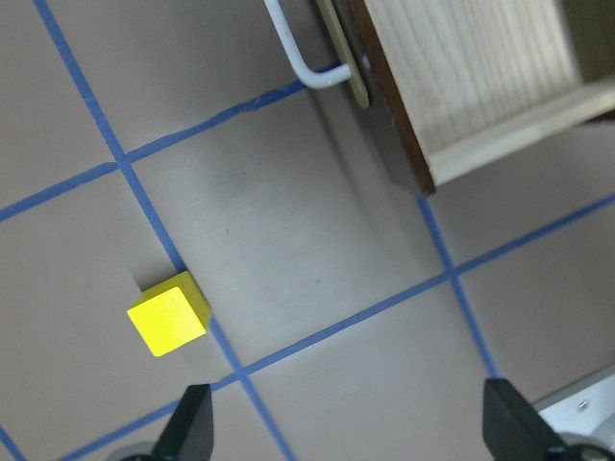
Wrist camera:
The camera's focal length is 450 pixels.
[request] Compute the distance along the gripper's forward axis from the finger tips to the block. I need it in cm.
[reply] 22.0 cm
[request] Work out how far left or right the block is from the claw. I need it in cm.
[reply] left by 13.6 cm
